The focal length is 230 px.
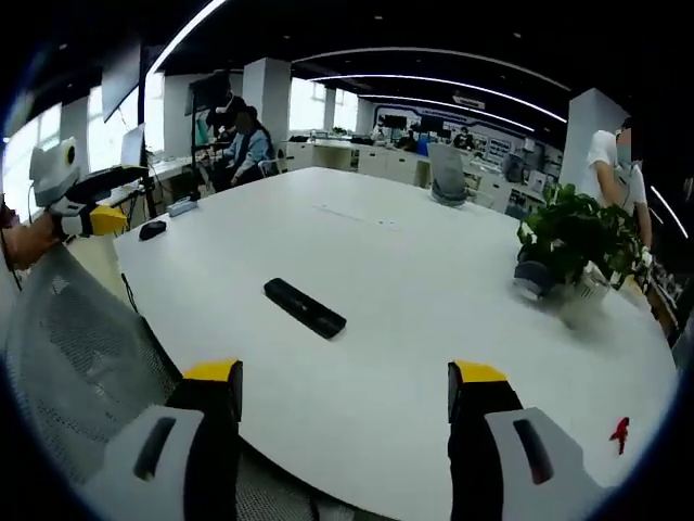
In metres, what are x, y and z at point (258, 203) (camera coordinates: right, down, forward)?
(-0.302, -0.202, 0.740)

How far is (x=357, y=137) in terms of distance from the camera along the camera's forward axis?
132.05 inches

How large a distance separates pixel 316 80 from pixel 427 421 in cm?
609.2

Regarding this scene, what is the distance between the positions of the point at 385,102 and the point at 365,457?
270.54 inches

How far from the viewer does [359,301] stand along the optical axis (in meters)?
0.369

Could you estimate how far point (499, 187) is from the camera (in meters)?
1.962

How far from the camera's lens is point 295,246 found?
1.650 ft

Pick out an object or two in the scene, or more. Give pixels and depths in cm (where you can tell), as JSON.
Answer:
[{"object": "mesh office chair", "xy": [76, 358]}, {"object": "large white meeting table", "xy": [434, 282], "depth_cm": 42.2}, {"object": "potted plant", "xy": [575, 244]}]

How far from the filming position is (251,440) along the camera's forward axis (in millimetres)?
169

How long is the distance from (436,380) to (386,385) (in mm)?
67

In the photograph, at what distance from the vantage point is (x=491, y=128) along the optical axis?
13.452 feet

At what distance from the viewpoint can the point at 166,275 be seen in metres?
0.375

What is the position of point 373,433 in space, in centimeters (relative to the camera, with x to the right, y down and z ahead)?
(3.0, 18.2, 19.1)

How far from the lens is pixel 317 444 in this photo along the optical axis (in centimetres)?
17.7

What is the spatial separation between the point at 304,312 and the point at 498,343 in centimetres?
31.4

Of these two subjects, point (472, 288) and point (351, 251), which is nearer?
point (472, 288)

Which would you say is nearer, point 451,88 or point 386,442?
point 386,442

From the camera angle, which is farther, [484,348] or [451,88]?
[451,88]
